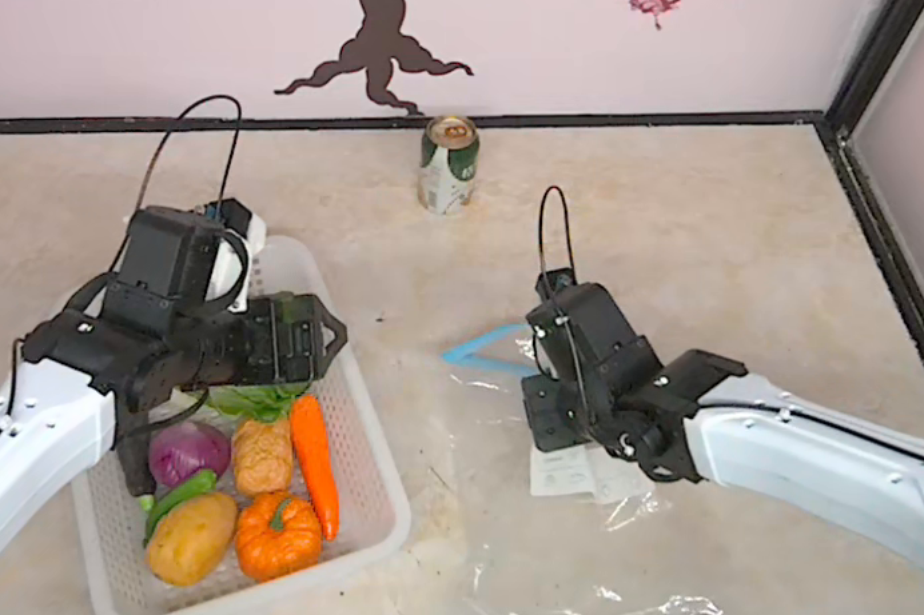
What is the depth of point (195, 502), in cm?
86.2
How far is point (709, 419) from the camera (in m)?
0.608
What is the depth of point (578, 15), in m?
1.173
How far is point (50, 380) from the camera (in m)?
0.571
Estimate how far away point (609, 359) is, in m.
0.701
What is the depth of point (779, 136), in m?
1.222
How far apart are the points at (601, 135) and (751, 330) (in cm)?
31.3
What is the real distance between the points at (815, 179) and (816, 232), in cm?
8.4
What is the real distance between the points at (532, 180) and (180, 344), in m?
0.626
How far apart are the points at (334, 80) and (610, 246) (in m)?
0.399
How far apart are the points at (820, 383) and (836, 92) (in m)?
0.432
